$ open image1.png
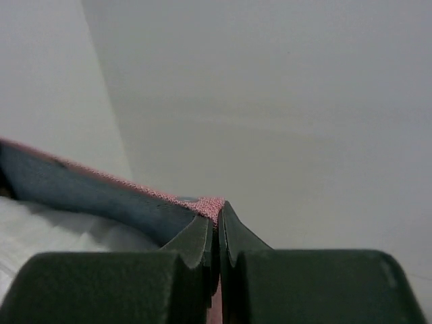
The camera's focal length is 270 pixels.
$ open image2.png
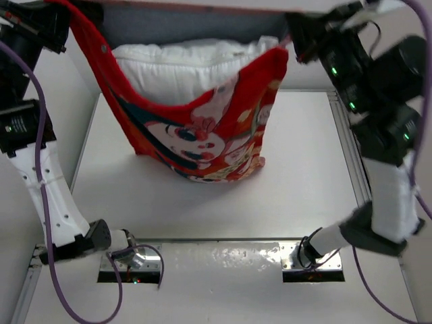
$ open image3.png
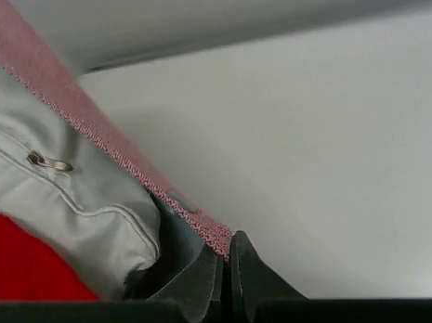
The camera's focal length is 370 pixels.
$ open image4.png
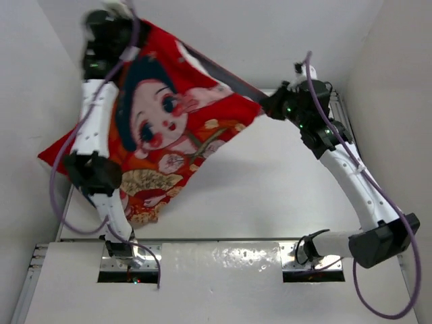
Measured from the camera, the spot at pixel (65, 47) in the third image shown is 0.892 m away.
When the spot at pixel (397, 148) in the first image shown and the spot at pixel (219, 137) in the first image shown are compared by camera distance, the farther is the spot at pixel (219, 137) in the first image shown.
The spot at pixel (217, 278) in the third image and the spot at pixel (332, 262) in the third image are 0.393 m apart.
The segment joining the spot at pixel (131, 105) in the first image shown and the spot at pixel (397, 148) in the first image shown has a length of 0.770 m.
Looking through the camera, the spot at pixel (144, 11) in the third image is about 0.697 m away.
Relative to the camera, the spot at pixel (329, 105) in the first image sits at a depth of 0.582 m.
